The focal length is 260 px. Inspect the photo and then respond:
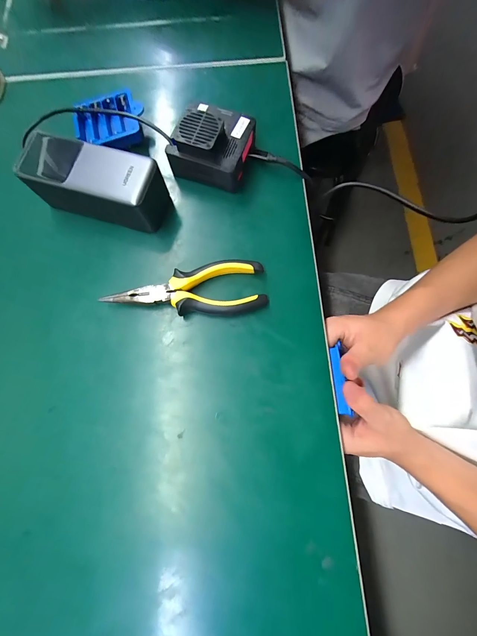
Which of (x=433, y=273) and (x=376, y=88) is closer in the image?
(x=433, y=273)

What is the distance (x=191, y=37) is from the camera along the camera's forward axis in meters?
0.372

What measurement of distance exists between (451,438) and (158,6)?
26.17 inches

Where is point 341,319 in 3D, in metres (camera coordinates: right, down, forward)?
(0.114, 0.002, 0.293)

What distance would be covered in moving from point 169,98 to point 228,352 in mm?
333

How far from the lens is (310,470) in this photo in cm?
23.0

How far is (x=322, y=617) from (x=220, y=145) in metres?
0.421

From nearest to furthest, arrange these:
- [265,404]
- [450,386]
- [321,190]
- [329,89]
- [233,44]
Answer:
[265,404], [450,386], [233,44], [329,89], [321,190]

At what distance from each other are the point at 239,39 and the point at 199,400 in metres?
0.476

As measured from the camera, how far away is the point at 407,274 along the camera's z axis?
119.6 centimetres

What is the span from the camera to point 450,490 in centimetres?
26.2

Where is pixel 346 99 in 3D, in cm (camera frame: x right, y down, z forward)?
(22.0, -44.8, 54.3)

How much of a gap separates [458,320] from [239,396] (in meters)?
0.282

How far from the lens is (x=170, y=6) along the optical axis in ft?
1.212

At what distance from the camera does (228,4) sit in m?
0.339

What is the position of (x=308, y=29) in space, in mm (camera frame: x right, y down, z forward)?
(128, -526, 483)

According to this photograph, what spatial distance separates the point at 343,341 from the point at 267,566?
212 millimetres

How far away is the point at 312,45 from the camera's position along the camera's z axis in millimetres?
510

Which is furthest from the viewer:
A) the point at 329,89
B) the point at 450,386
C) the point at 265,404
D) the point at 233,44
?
the point at 329,89

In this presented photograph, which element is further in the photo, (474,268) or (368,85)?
(368,85)

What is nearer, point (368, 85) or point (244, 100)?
point (244, 100)

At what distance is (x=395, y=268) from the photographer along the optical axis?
118.8 centimetres

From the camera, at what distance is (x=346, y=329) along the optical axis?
28.0cm
